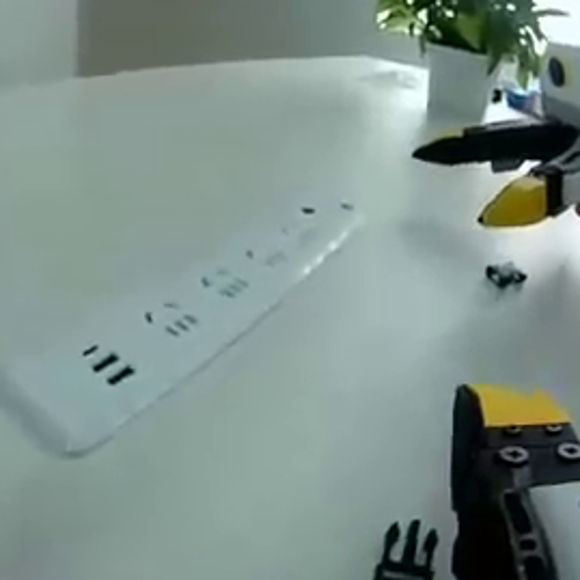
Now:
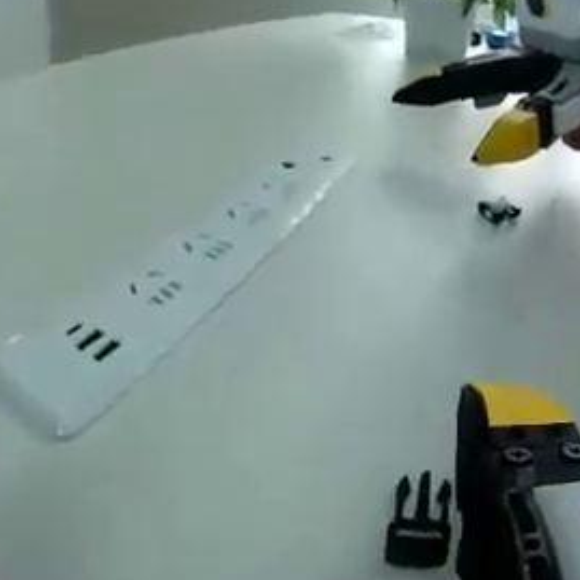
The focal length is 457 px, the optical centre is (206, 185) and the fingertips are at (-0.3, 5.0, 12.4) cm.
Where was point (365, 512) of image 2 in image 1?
[356, 552]
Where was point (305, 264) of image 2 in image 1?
[316, 310]
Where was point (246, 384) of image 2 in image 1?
[253, 422]
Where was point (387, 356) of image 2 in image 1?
[387, 407]
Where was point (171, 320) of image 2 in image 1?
[185, 352]
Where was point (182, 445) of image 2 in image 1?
[188, 473]
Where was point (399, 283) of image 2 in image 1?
[406, 338]
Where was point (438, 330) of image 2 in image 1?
[439, 386]
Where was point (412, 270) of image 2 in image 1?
[419, 326]
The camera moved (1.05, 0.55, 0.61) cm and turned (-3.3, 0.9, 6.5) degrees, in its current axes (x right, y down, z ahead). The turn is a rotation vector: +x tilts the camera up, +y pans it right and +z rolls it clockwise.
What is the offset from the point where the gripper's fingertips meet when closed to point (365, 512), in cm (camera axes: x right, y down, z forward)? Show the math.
Match in image 1: (356, 552)
Lens distortion: too large to triangulate
Estimated depth ≈ 10.7 cm
Right of the camera ≈ 4.9 cm
Down from the camera ≈ 10.0 cm
Offset = (right, down, depth) − fingertips = (4.9, 10.0, 10.7) − (-0.3, 5.0, 12.4) = (5.2, 5.0, -1.7) cm
If I closed now, would that point be between the fingertips? no
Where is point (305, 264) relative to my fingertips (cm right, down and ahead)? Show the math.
Match in image 1: (316, 310)
Lens distortion: too large to triangulate
Estimated depth ≈ 22.8 cm
Right of the camera = (x − centre x) × depth ÷ focal length = (305 − 206) × 22.8 ÷ 457 = 4.9 cm
Down from the camera = (y − centre y) × depth ÷ focal length = (264 − 185) × 22.8 ÷ 457 = 3.9 cm
Offset = (right, down, depth) − fingertips = (4.9, 3.9, 22.8) − (-0.3, 5.0, 12.4) = (5.2, -1.1, 10.4) cm
If I closed now, would that point be between the fingertips? no
